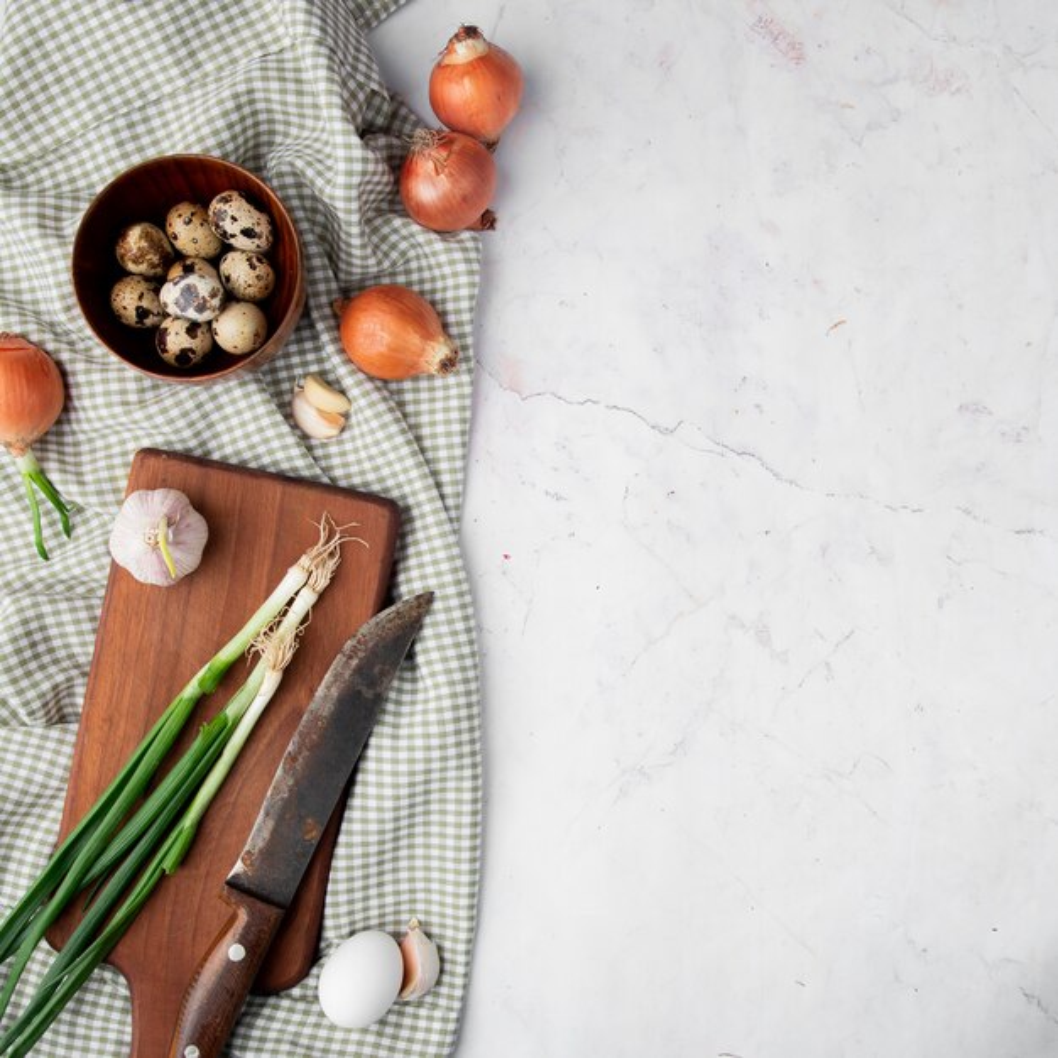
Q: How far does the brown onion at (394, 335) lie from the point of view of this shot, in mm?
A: 995 millimeters.
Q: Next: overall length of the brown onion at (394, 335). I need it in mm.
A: 75 millimeters.
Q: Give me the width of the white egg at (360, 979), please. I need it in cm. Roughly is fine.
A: 4 centimeters.
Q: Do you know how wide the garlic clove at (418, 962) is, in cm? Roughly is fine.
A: 2 centimeters.
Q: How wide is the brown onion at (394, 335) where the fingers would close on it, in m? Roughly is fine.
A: 0.05 meters.
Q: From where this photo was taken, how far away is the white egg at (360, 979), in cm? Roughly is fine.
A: 97 centimeters.
